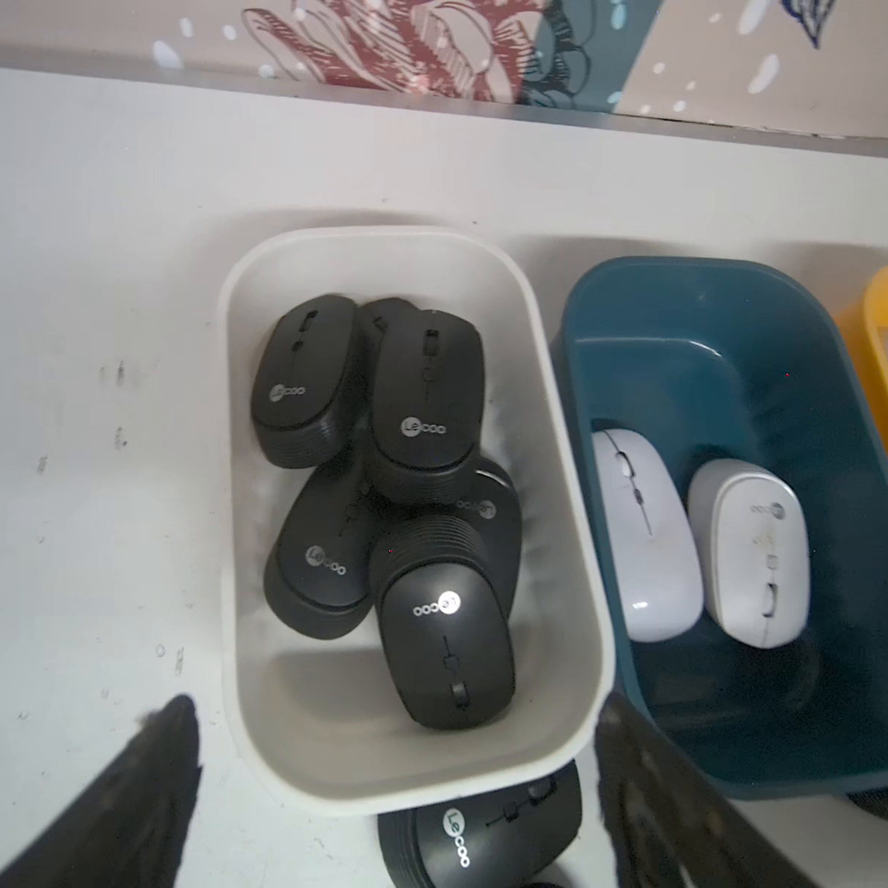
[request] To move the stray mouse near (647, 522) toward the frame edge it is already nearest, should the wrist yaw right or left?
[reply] left
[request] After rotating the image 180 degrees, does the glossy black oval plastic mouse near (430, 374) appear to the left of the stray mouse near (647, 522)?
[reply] no
